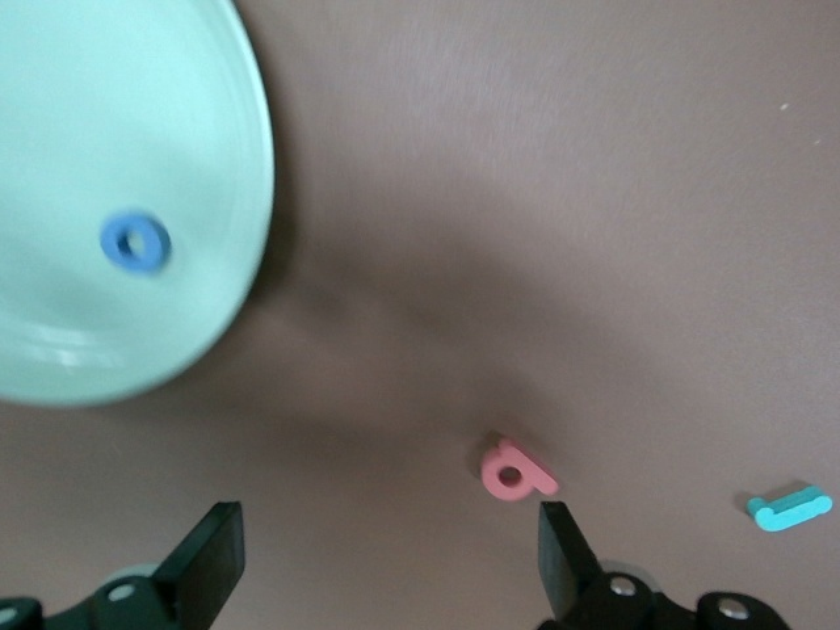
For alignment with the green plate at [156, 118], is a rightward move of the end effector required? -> no
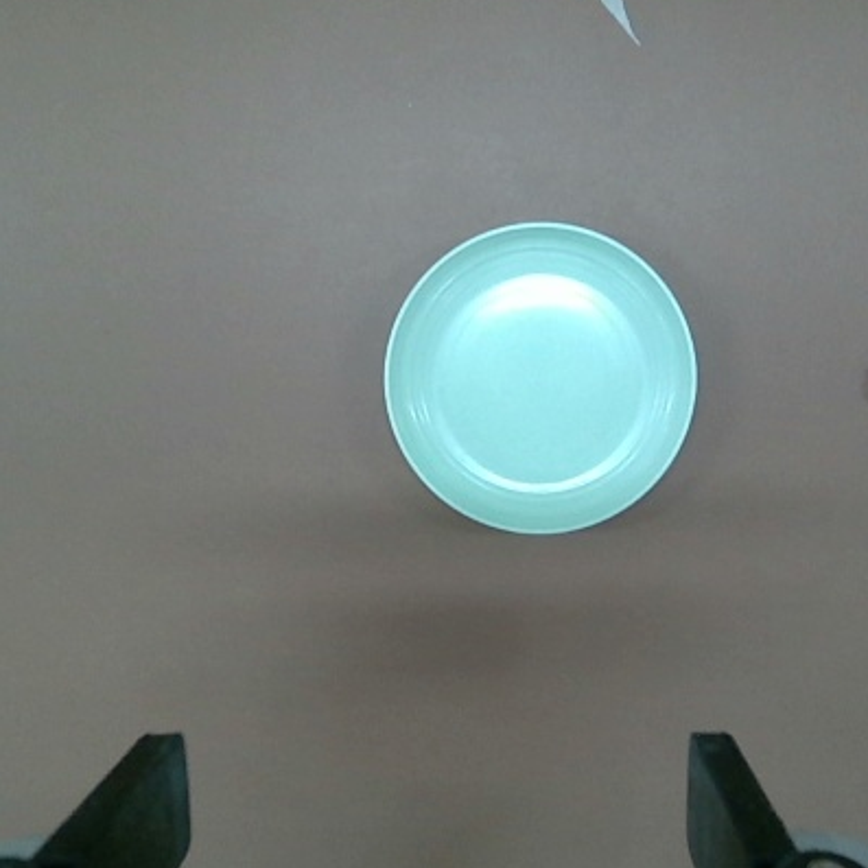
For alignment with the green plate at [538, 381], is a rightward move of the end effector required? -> yes
